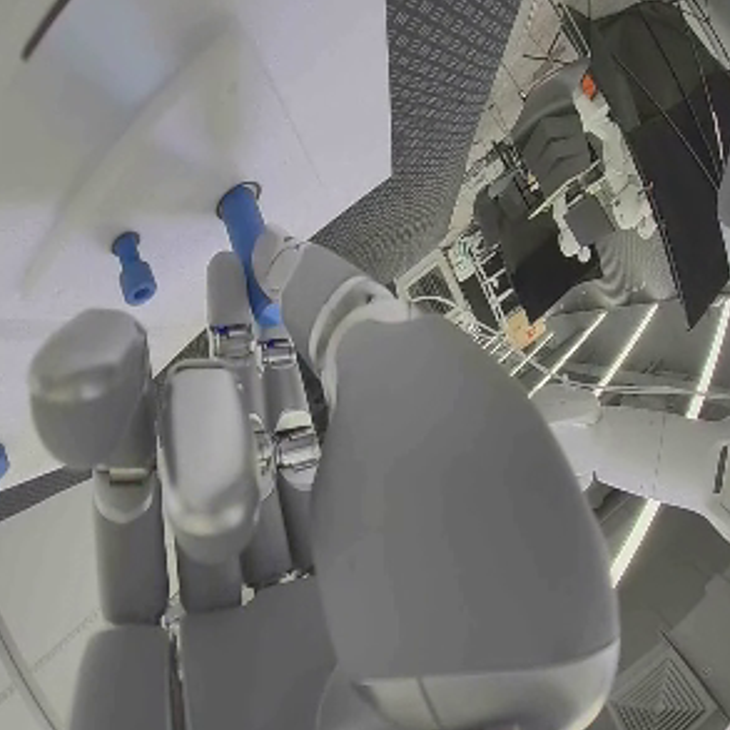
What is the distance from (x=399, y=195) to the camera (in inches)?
10.92

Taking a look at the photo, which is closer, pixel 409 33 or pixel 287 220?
pixel 409 33

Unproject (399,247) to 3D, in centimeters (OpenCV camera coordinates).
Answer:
(4.7, -12.5, 43.9)

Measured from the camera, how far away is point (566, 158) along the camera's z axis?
1.20 m

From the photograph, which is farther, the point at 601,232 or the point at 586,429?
the point at 601,232

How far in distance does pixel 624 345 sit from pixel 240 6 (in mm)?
3478

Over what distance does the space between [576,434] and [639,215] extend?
8.246 feet

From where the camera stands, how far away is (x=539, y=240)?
7.498ft

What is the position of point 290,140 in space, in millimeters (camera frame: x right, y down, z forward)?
(-32, -78, 132)

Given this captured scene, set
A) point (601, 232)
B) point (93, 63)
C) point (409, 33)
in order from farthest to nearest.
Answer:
point (601, 232) → point (409, 33) → point (93, 63)

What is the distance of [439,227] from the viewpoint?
0.49m

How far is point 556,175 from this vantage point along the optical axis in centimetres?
127.0

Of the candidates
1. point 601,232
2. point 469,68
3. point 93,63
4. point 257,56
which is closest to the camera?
point 93,63

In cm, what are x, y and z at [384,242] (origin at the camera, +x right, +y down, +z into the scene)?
(2.3, -11.2, 37.7)

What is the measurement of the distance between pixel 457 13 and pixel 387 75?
40 mm

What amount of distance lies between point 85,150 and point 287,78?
0.229ft

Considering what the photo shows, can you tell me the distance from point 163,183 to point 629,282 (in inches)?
136.86

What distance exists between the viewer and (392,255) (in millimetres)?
454

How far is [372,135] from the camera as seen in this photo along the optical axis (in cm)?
16.9

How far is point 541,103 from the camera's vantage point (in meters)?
1.06

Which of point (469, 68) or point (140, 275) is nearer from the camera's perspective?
point (140, 275)

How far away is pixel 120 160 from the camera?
0.08 metres
